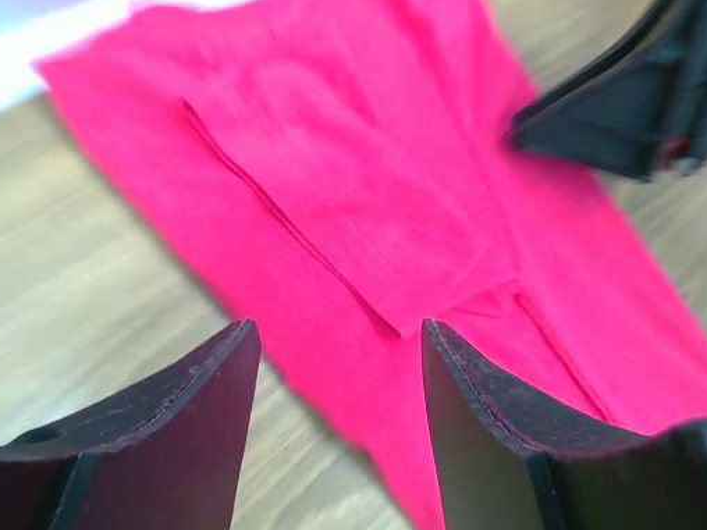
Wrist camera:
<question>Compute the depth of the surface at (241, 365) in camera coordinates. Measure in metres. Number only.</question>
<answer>0.132</answer>
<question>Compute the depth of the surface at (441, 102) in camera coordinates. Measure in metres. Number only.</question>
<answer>0.329</answer>
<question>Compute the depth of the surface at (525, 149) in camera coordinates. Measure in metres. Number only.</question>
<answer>0.326</answer>
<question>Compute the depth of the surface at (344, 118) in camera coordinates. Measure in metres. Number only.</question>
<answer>0.303</answer>
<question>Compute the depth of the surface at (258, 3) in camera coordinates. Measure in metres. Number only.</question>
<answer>0.303</answer>
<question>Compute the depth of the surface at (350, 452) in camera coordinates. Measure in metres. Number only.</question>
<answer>0.267</answer>
